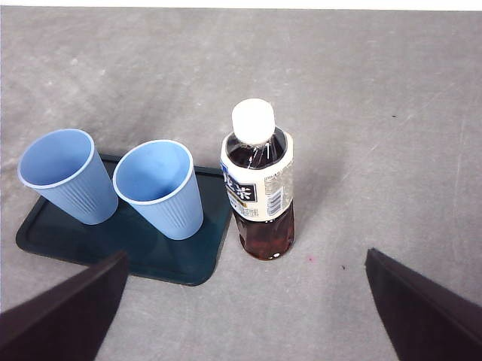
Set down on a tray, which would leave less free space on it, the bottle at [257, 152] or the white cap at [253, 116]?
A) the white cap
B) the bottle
B
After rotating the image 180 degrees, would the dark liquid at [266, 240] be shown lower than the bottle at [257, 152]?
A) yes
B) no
B
